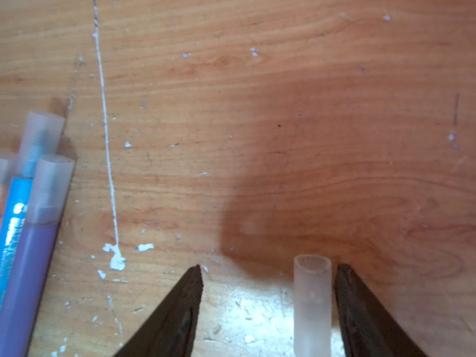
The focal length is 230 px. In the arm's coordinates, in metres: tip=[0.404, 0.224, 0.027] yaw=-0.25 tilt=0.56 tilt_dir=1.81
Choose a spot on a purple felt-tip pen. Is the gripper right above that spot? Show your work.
Purple felt-tip pen: pixel (54, 168)
Where the gripper would land: (273, 264)
Error right in the image ≈ -0.121 m
Error up in the image ≈ 0.039 m
Image right, in the arm's axes = (cos(yaw), sin(yaw)) = (cos(-0.25), sin(-0.25)) = (0.969, -0.247)
Image up, in the arm's axes = (-sin(yaw), cos(yaw)) = (0.247, 0.969)
Move = error right × image right + error up × image up = -0.121 × (0.969, -0.247) + 0.039 × (0.247, 0.969) = (-0.108, 0.068) m
Goal = tip + move = (0.404, 0.224) + (-0.108, 0.068) = (0.296, 0.292) m
Distance to move = √((-0.108)² + 0.068²) = 0.128 m
Lined up (within 0.02 m)? 0.128 ≥ 0.02, so no
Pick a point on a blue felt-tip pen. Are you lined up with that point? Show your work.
Blue felt-tip pen: pixel (43, 129)
Where the gripper would land: (273, 264)
Error right in the image ≈ -0.132 m
Error up in the image ≈ 0.060 m
Image right, in the arm's axes = (cos(yaw), sin(yaw)) = (cos(-0.25), sin(-0.25)) = (0.969, -0.247)
Image up, in the arm's axes = (-sin(yaw), cos(yaw)) = (0.247, 0.969)
Move = error right × image right + error up × image up = -0.132 × (0.969, -0.247) + 0.060 × (0.247, 0.969) = (-0.113, 0.091) m
Goal = tip + move = (0.404, 0.224) + (-0.113, 0.091) = (0.291, 0.315) m
Distance to move = √((-0.113)² + 0.091²) = 0.145 m
Lined up (within 0.02 m)? 0.145 ≥ 0.02, so no
